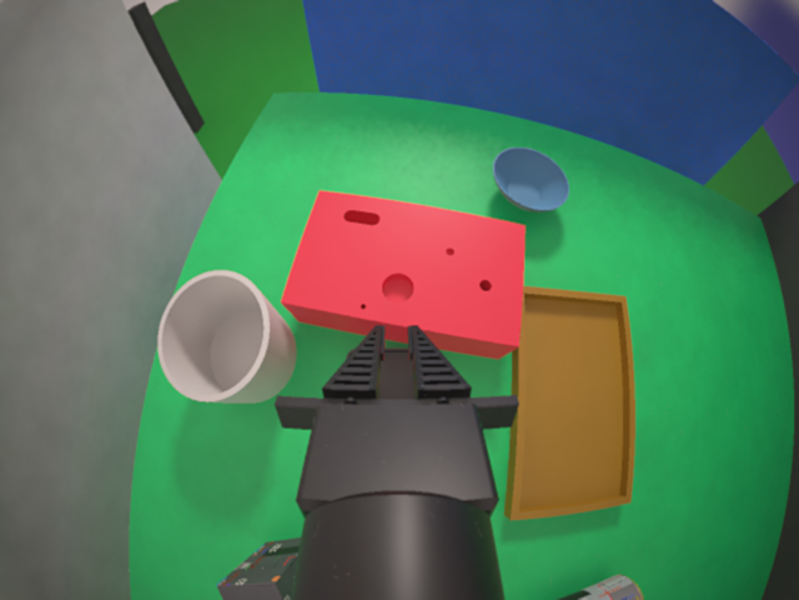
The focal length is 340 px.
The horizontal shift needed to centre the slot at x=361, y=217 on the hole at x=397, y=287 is 7.7 centimetres.
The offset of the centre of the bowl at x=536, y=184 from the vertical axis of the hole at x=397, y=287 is 21.7 centimetres.
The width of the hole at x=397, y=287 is 2.7 centimetres.
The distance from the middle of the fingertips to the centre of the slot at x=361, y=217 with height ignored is 13.1 centimetres.
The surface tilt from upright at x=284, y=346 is 3 degrees.
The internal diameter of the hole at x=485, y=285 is 1.1 centimetres.
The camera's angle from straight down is 20 degrees.
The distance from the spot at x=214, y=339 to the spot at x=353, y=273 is 17.0 centimetres.
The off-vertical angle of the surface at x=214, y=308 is 3 degrees.
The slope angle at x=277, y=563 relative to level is 90 degrees.
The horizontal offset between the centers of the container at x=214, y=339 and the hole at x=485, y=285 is 22.9 centimetres.
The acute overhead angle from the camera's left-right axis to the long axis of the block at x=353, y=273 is 11 degrees.
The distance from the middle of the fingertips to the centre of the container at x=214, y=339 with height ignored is 14.8 centimetres.
